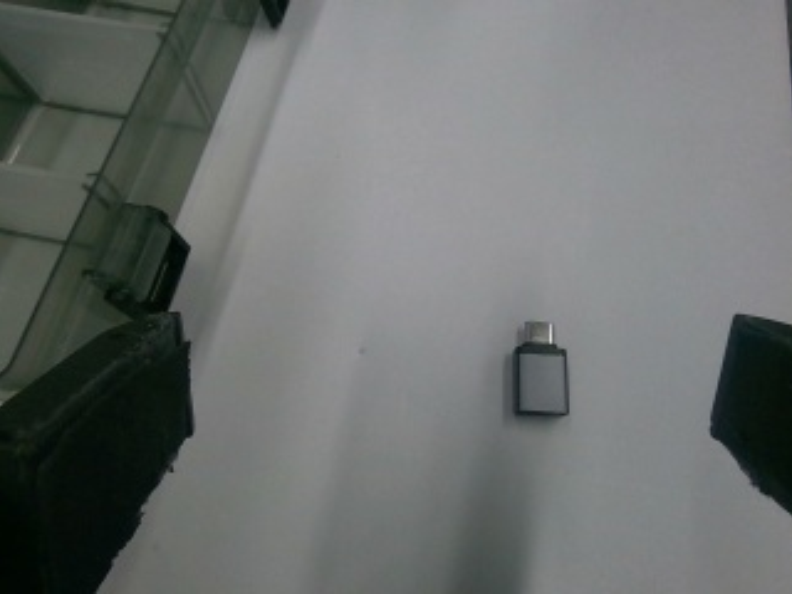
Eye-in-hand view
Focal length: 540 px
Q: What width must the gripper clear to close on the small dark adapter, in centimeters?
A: 1.4 centimetres
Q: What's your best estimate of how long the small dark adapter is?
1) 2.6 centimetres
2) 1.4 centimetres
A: 1)
